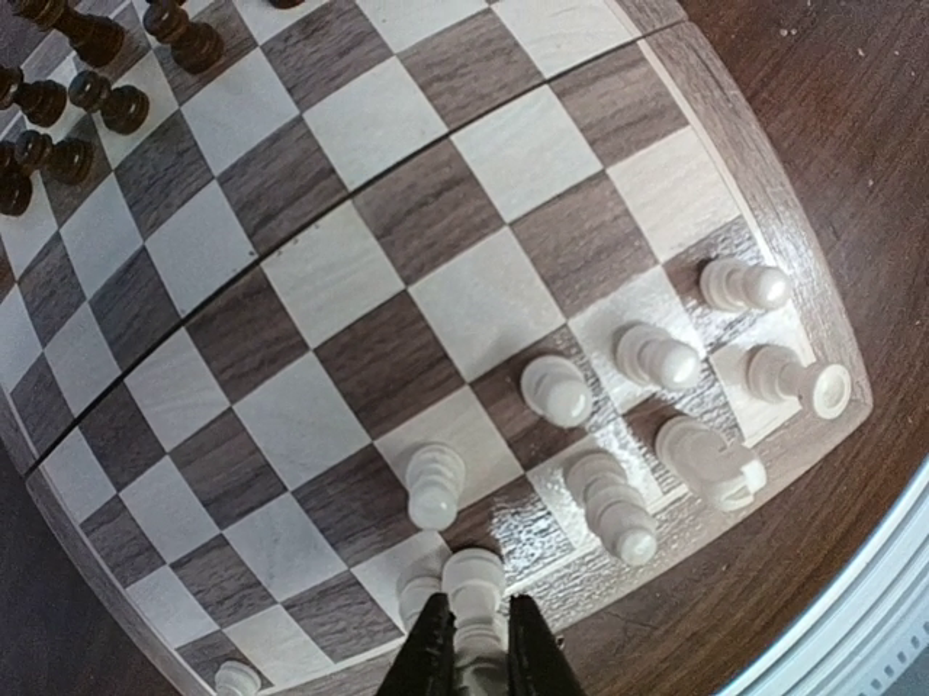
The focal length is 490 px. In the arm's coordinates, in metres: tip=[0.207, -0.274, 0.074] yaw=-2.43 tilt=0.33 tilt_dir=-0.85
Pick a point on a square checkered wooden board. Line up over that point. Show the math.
Square checkered wooden board: at (301, 282)
Going straight down, the gripper lands at: (483, 614)
Offset right in the image ≈ -0.049 m
Offset up in the image ≈ 0.072 m
Image right, in the arm's axes = (cos(yaw), sin(yaw)) = (cos(-2.43), sin(-2.43)) = (-0.757, -0.653)
Image up, in the arm's axes = (-sin(yaw), cos(yaw)) = (0.653, -0.757)
Move = offset right × image right + offset up × image up = -0.049 × (-0.757, -0.653) + 0.072 × (0.653, -0.757) = (0.084, -0.023) m
Target = tip + move = (0.207, -0.274) + (0.084, -0.023) = (0.291, -0.297) m
Distance to move = √(0.084² + (-0.023)²) = 0.087 m
Lined up before moving (within 0.02 m)? 0.087 ≥ 0.02, so no
